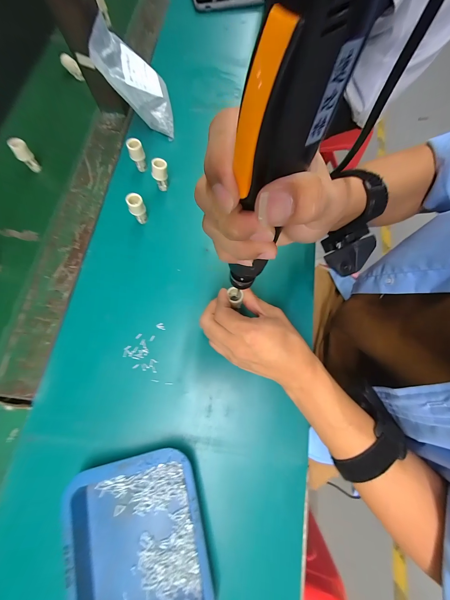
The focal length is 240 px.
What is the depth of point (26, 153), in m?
0.333
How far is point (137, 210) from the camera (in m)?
0.303
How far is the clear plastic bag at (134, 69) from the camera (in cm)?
33.5
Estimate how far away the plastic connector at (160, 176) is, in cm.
33.0
